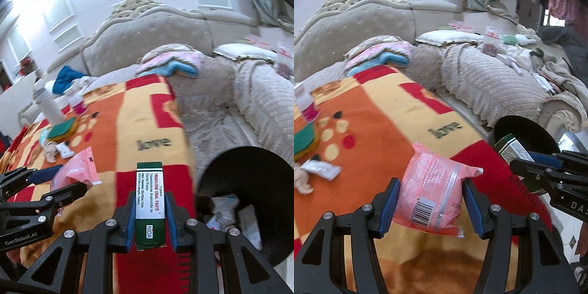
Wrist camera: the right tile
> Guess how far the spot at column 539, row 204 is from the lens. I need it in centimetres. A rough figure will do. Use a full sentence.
From the viewpoint of this photo, the spot at column 539, row 204 is 16 cm away.
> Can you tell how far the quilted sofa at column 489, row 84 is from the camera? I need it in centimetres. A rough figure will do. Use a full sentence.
From the lens, the quilted sofa at column 489, row 84 is about 76 cm away.
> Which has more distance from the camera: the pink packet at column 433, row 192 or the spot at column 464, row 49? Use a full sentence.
Between the spot at column 464, row 49 and the pink packet at column 433, row 192, the object deeper in the scene is the spot at column 464, row 49.
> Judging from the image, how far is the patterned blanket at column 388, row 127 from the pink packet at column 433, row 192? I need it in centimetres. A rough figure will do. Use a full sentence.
The distance separating the patterned blanket at column 388, row 127 and the pink packet at column 433, row 192 is roughly 17 cm.
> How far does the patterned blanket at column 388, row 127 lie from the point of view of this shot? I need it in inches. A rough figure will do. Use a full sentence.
From where the picture was taken, the patterned blanket at column 388, row 127 is about 9 in away.
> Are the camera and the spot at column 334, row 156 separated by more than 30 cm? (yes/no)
No.
